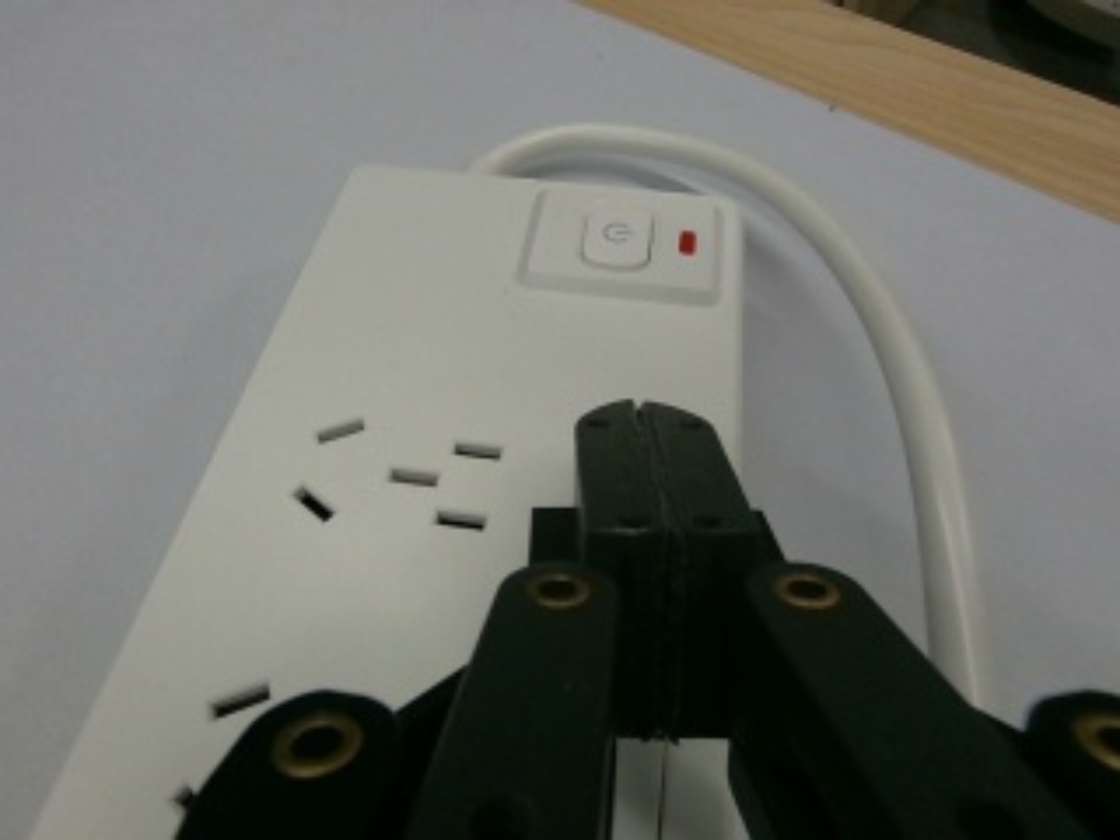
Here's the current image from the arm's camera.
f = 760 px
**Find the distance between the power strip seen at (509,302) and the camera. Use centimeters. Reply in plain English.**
The range from the camera to the power strip seen at (509,302) is 14.3 centimeters.

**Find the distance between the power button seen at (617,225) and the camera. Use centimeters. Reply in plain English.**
The range from the camera to the power button seen at (617,225) is 15.1 centimeters.

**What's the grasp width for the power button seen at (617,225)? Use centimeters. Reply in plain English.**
Width-wise, the power button seen at (617,225) comes in at 1.2 centimeters.

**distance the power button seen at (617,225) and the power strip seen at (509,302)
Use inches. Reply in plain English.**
Between the power button seen at (617,225) and the power strip seen at (509,302), the distance is 1.1 inches.

